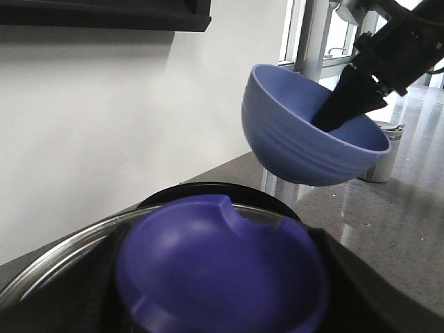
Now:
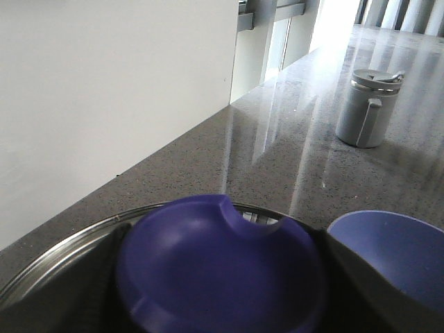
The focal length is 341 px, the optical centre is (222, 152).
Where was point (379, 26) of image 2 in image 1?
[427, 85]
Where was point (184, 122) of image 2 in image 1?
[230, 152]
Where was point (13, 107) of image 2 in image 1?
[131, 129]
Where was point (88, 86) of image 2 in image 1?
[170, 121]
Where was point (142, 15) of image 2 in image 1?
[207, 79]
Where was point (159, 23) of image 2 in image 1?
[217, 83]
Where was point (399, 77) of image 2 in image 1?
[399, 127]
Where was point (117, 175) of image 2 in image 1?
[180, 183]
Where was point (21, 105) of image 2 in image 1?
[134, 129]
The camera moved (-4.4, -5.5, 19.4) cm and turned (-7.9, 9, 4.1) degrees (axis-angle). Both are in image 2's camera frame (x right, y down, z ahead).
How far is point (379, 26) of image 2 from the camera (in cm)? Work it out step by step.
Same point in image 1: (427, 85)
Lens distortion: small
Corrected for the turn = (427, 85) rotated by (7.9, -9, -4.1) degrees = (359, 29)
Disparity in x = 359 - 379 = -20 px
Pixels from centre = 359 - 222 = 137 px
Depth = (focal length · move right - pixels from centre · move ahead) / disparity = (341 · (-4.4) - 137 · 19.4) / (-20) = (-1500.4 - 2657.8) / (-20) = -4158.2 / (-20) = 207.9 cm
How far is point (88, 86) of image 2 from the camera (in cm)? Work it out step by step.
Same point in image 1: (170, 121)
Lens distortion: small
Corrected for the turn = (170, 121) rotated by (7.9, -9, -4.1) degrees = (107, 77)
Disparity in x = 107 - 88 = 19 px
Pixels from centre = 107 - 222 = -115 px
Depth = (focal length · move right - pixels from centre · move ahead) / disparity = (341 · (-4.4) - (-115) · 19.4) / 19 = (-1500.4 - (-2231)) / 19 = 730.6 / 19 = 38.5 cm
